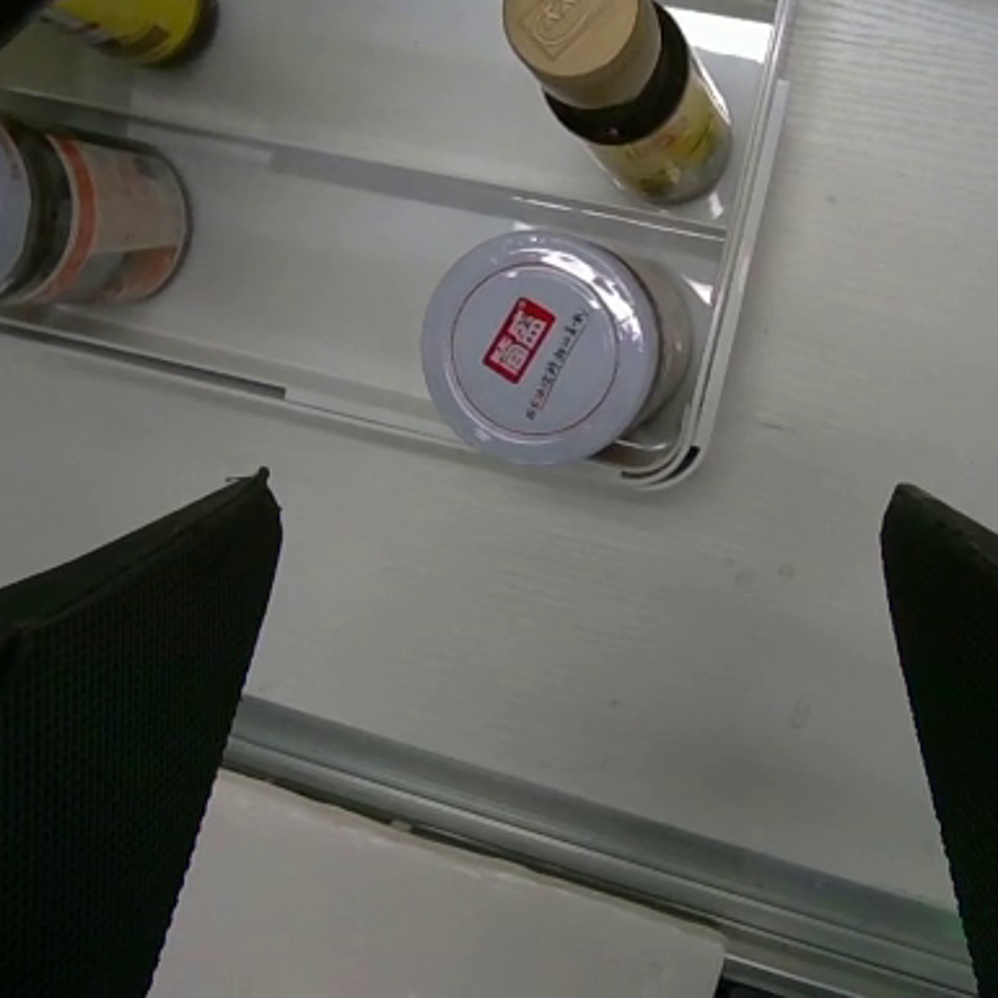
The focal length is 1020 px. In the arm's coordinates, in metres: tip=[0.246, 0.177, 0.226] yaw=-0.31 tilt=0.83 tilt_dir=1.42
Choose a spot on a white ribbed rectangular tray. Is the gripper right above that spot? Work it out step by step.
White ribbed rectangular tray: at (356, 130)
Going straight down, the gripper lands at: (690, 405)
Error right in the picture ≈ -0.124 m
Error up in the picture ≈ 0.093 m
Picture right, in the arm's axes = (cos(yaw), sin(yaw)) = (cos(-0.31), sin(-0.31)) = (0.952, -0.305)
Picture up, in the arm's axes = (-sin(yaw), cos(yaw)) = (0.305, 0.952)
Move = error right · picture right + error up · picture up = -0.124 · (0.952, -0.305) + 0.093 · (0.305, 0.952) = (-0.090, 0.126) m
New position = tip + move = (0.246, 0.177) + (-0.090, 0.126) = (0.156, 0.303) m
Distance to move = √((-0.090)² + 0.126²) = 0.155 m
Lined up (within 0.02 m)? 0.155 ≥ 0.02, so no
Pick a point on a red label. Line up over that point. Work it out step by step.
Red label: at (524, 330)
Going straight down, the gripper lands at: (690, 405)
Error right in the picture ≈ -0.037 m
Error up in the picture ≈ 0.024 m
Picture right, in the arm's axes = (cos(yaw), sin(yaw)) = (cos(-0.31), sin(-0.31)) = (0.952, -0.305)
Picture up, in the arm's axes = (-sin(yaw), cos(yaw)) = (0.305, 0.952)
Move = error right · picture right + error up · picture up = -0.037 · (0.952, -0.305) + 0.024 · (0.305, 0.952) = (-0.028, 0.034) m
New position = tip + move = (0.246, 0.177) + (-0.028, 0.034) = (0.218, 0.211) m
Distance to move = √((-0.028)² + 0.034²) = 0.044 m
Lined up before the move (within 0.02 m)? 0.044 ≥ 0.02, so no
